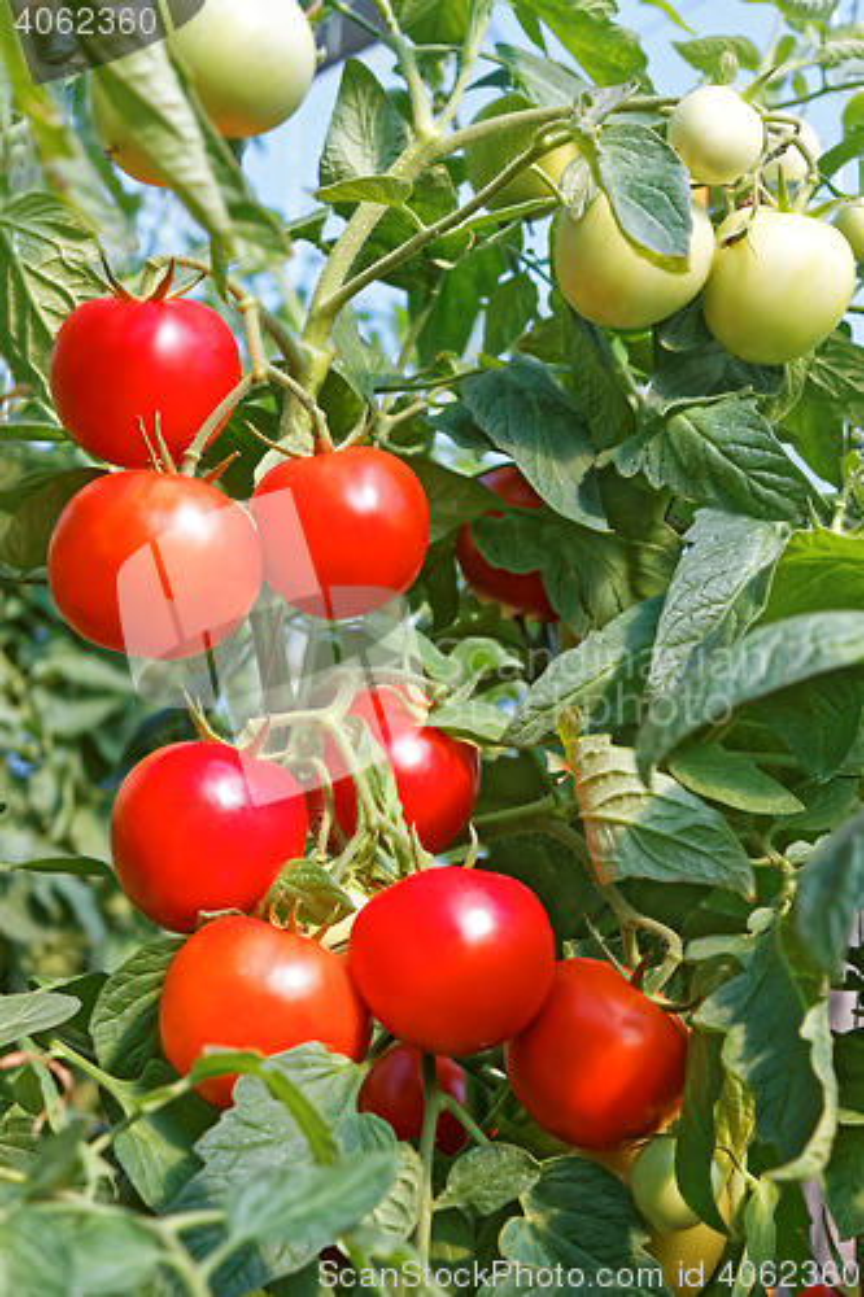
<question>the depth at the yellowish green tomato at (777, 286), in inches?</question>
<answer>24.3</answer>
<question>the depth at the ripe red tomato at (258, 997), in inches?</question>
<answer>21.8</answer>
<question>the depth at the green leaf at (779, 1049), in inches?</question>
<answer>19.7</answer>
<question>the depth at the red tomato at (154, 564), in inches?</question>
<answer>21.9</answer>
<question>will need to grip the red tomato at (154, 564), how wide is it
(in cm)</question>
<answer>6.9</answer>
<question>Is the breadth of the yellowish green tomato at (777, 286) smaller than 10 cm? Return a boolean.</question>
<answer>true</answer>
